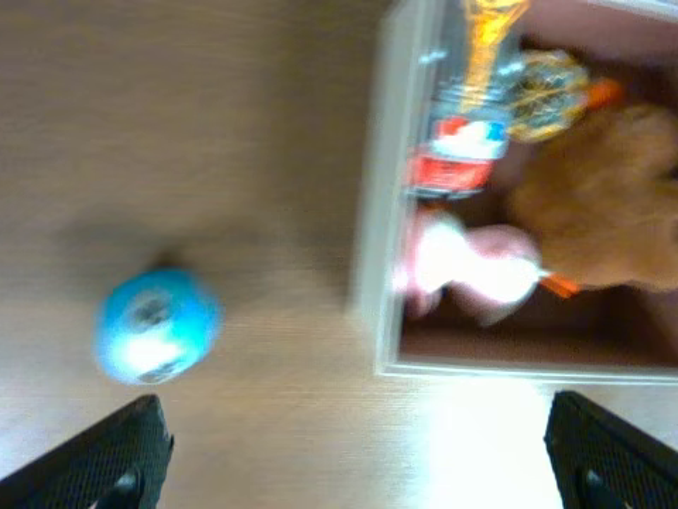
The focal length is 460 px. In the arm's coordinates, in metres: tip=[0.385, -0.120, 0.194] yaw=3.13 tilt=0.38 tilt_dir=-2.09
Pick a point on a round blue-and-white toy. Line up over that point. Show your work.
Round blue-and-white toy: pixel (158, 320)
Where the gripper would land: (301, 266)
Gap right in the image ≈ -0.076 m
Gap up in the image ≈ -0.018 m
Image right, in the arm's axes = (cos(yaw), sin(yaw)) = (cos(3.13), sin(3.13)) = (-1.000, 0.012)
Image up, in the arm's axes = (-sin(yaw), cos(yaw)) = (-0.012, -1.000)
Move = gap right · image right + gap up · image up = -0.076 · (-1.000, 0.012) + (-0.018) · (-0.012, -1.000) = (0.076, 0.017) m
Goal = tip + move = (0.385, -0.120) + (0.076, 0.017) = (0.461, -0.103) m
Length of the move = √(0.076² + 0.017²) = 0.078 m
Lined up already (within 0.02 m)? 0.078 ≥ 0.02, so no
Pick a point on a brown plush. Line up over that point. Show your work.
Brown plush: pixel (602, 205)
Where the gripper would land: (301, 266)
Gap right in the image ≈ 0.160 m
Gap up in the image ≈ 0.043 m
Image right, in the arm's axes = (cos(yaw), sin(yaw)) = (cos(3.13), sin(3.13)) = (-1.000, 0.012)
Image up, in the arm's axes = (-sin(yaw), cos(yaw)) = (-0.012, -1.000)
Move = gap right · image right + gap up · image up = 0.160 · (-1.000, 0.012) + 0.043 · (-0.012, -1.000) = (-0.161, -0.041) m
Goal = tip + move = (0.385, -0.120) + (-0.161, -0.041) = (0.224, -0.161) m
Length of the move = √((-0.161)² + (-0.041)²) = 0.166 m
Lined up already (within 0.02 m)? 0.166 ≥ 0.02, so no
